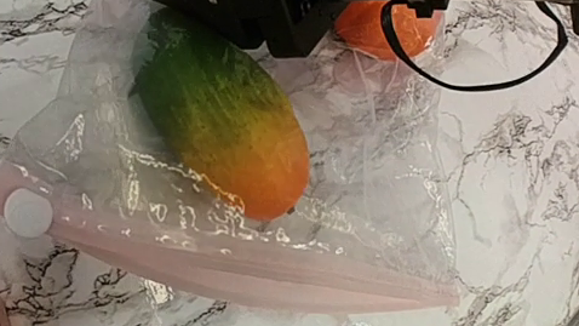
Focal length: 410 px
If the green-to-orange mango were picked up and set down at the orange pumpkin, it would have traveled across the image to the right.
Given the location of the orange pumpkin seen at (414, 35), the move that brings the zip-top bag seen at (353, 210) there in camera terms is 0.04 meters to the right, 0.11 meters up and 0.00 meters forward.
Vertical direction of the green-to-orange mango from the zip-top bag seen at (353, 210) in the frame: up
